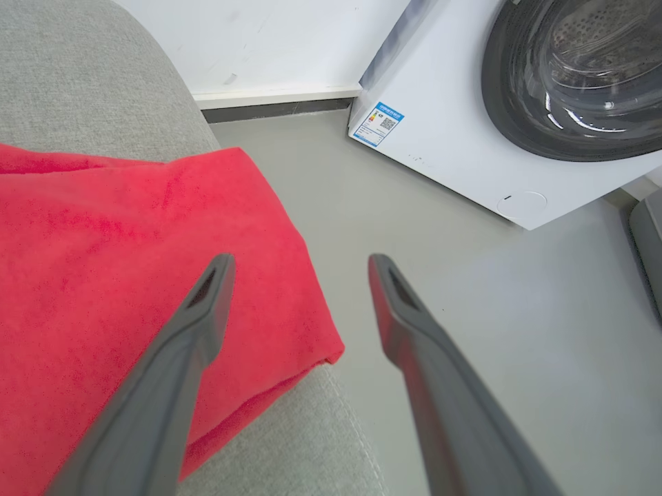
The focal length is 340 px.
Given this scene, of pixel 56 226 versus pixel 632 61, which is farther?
pixel 632 61

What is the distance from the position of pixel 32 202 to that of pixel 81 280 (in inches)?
1.43

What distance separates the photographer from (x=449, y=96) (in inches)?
26.79

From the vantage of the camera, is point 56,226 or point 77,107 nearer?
point 56,226

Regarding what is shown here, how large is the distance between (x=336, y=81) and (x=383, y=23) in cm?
13.9

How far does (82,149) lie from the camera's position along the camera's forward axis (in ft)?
0.53

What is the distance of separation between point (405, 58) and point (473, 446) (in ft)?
2.33

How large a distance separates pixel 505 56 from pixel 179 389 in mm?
715

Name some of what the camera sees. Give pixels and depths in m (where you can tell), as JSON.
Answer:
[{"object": "floor", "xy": [476, 311]}, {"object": "washing machine", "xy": [545, 103], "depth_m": 0.618}]

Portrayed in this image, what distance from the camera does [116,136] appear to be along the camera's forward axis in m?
0.18

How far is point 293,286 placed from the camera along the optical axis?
159 mm

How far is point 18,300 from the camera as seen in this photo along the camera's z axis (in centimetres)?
11.1

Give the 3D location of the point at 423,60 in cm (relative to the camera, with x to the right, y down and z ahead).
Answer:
(17.0, -34.7, 63.5)

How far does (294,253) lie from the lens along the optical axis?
0.547 feet

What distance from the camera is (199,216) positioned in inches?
6.20

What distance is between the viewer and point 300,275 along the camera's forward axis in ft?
0.54

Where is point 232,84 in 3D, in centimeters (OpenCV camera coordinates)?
(-17.8, -29.6, 59.1)
